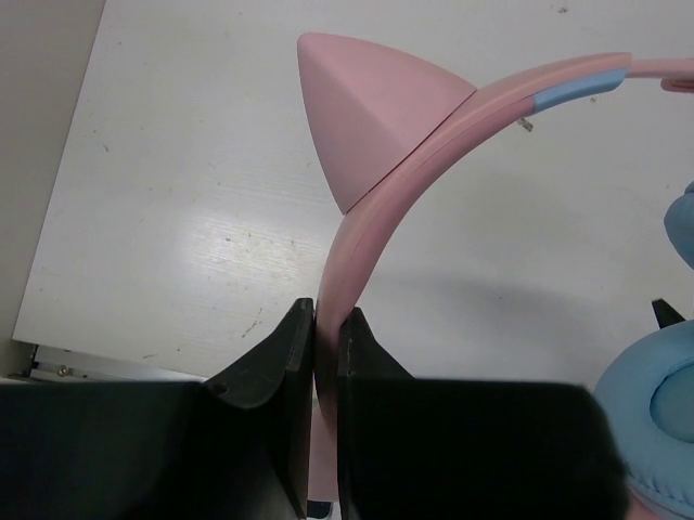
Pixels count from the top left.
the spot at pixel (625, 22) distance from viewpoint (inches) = 22.2
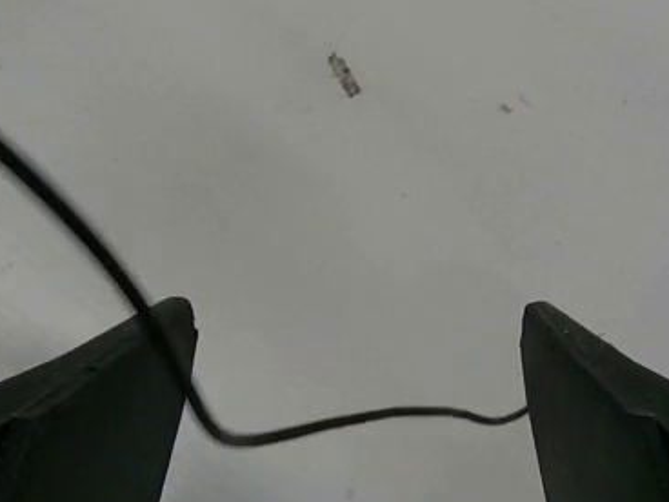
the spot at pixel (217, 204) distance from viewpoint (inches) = 14.3
